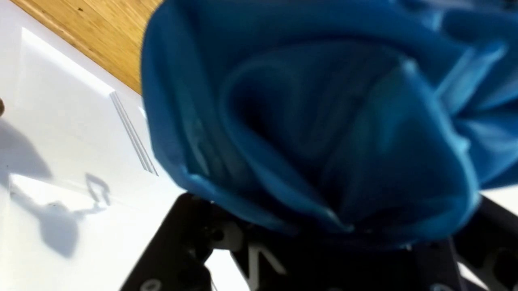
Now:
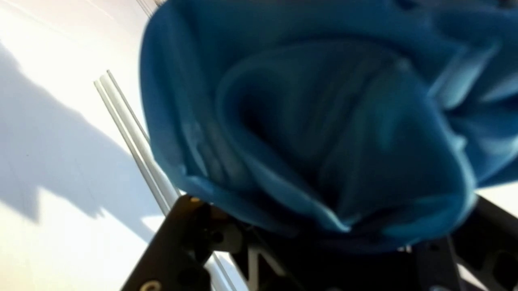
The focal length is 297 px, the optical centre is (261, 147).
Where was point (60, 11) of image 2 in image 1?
[163, 202]
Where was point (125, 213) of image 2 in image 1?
out of view
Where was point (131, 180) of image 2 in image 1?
out of view
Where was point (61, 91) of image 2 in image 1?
hidden
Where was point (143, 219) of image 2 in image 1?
out of view
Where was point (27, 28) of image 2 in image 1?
[151, 223]
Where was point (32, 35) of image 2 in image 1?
[154, 226]
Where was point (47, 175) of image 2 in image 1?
out of view
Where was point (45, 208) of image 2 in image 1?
out of view
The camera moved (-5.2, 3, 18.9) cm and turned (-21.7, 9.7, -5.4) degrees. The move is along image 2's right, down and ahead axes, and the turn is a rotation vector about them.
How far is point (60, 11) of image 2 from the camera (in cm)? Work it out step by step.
Same point in image 1: (163, 202)
Lens distortion: small
Corrected for the turn = (163, 202) rotated by (21.7, -9.7, 5.4) degrees = (102, 75)
Shift in y = 75 - 11 = 64 px
Pixels from centre = 75 - 147 = -72 px
Depth = (focal length · move down - pixels from centre · move ahead) / shift = (297 · 3 - (-72) · 18.9) / 64 = (891 - (-1360.8)) / 64 = 2251.8 / 64 = 35.2 cm
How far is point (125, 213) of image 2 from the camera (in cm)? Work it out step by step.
Same point in image 1: out of view, so can't triangulate
Depth by eye ≈ 21.2 cm
